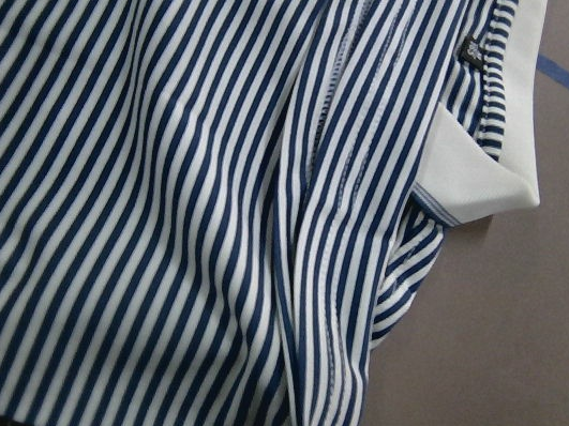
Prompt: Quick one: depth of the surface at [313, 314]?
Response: Approximately 17.0 cm.

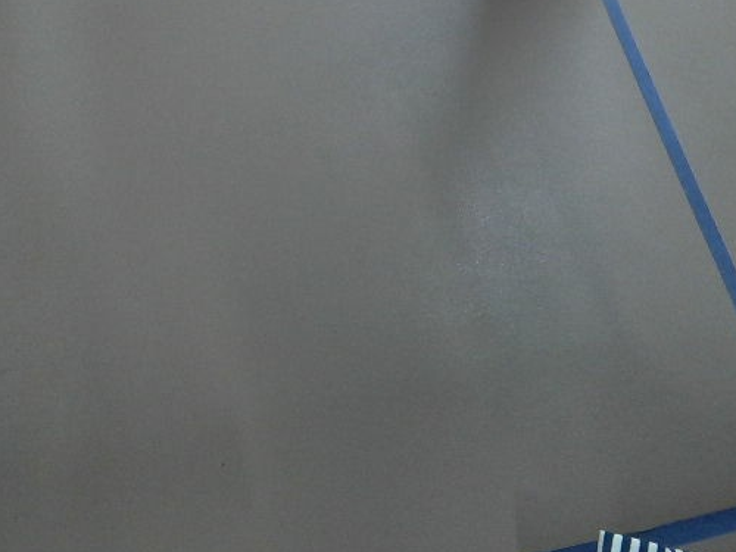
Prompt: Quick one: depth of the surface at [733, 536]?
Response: Approximately 29.9 cm.

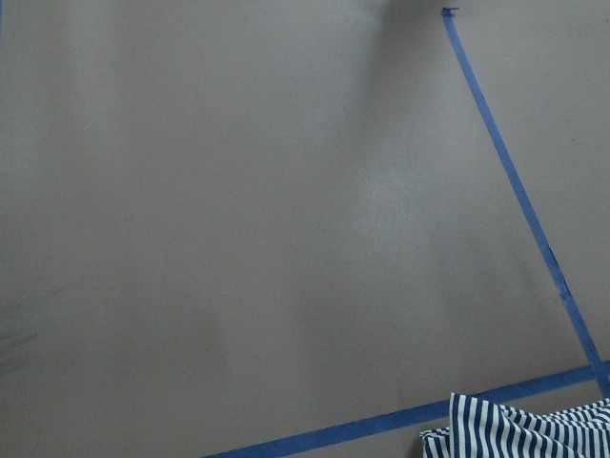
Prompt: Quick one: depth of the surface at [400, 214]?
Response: Approximately 34.0 cm.

